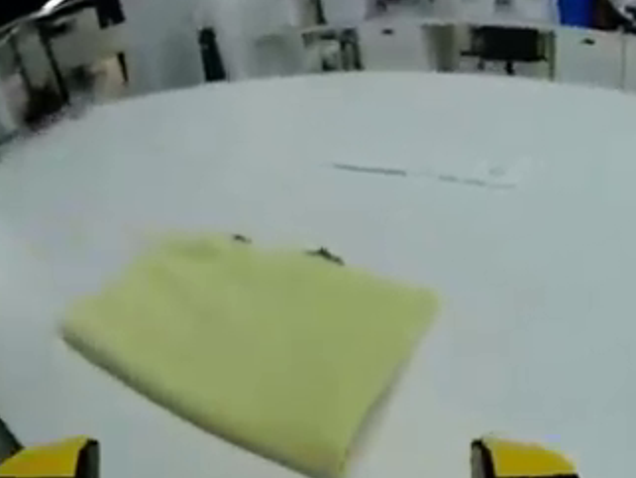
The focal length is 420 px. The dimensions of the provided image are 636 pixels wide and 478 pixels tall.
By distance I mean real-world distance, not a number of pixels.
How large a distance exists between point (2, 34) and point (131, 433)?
6.980 meters

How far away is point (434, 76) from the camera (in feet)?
3.454

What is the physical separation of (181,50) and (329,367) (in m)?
3.207

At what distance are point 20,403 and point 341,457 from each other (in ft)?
1.147

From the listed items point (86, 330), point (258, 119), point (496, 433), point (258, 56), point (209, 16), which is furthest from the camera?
point (258, 56)

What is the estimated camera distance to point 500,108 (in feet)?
2.605

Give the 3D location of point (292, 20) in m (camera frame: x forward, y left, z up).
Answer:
(2.585, 0.150, 1.482)

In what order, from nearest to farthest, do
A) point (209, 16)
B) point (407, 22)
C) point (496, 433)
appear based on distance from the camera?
point (496, 433)
point (407, 22)
point (209, 16)

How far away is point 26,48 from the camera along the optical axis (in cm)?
487.1

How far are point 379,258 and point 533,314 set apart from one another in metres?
0.179

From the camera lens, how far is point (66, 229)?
68.2 cm

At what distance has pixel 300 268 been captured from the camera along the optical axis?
1.487 feet

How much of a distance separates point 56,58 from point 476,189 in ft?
23.051

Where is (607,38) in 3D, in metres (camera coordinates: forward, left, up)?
(1.660, -1.554, 1.075)

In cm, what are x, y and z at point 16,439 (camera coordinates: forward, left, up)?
(31.1, 30.3, -20.2)

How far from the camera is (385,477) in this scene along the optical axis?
0.848ft

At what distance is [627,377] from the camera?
0.272m

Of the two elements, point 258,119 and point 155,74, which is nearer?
point 258,119

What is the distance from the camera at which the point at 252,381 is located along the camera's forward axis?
0.336m

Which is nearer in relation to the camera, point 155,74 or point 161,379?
point 161,379

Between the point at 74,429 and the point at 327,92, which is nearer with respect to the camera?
the point at 74,429

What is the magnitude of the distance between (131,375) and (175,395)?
6.0 cm

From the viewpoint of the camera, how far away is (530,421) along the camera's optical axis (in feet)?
0.881
